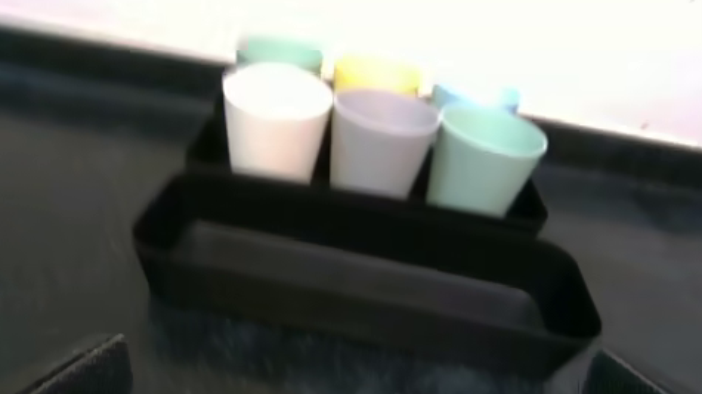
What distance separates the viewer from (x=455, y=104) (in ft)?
1.206

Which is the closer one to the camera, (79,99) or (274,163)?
(274,163)

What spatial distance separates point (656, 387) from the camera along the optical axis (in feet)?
0.261

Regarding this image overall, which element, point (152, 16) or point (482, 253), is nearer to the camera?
point (482, 253)

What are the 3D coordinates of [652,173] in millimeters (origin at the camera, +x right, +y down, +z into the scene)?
(307, -24, 500)

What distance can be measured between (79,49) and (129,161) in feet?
0.511

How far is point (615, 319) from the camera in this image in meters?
0.331

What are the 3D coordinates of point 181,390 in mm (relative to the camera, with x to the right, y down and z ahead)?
(-84, 95, 227)

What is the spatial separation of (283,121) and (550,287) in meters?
0.205

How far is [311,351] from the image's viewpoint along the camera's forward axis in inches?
10.29

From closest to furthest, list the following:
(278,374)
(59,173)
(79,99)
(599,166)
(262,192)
(278,374) → (262,192) → (59,173) → (79,99) → (599,166)

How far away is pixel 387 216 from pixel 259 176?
88 millimetres

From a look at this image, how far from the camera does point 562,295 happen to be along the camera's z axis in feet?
1.008

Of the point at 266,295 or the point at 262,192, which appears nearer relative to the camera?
the point at 266,295

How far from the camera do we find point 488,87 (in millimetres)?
426

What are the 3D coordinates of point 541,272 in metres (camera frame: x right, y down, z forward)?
(0.128, 0.051, 0.325)

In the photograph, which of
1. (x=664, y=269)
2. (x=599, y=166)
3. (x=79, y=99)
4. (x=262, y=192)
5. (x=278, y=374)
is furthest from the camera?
(x=599, y=166)

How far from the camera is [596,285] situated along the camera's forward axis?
0.359 meters

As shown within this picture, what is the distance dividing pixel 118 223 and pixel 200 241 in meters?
0.059

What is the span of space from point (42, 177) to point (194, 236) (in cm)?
13.4

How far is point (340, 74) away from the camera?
0.397 metres

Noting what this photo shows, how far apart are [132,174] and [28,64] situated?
0.209 meters

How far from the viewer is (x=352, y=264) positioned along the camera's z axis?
0.324 m
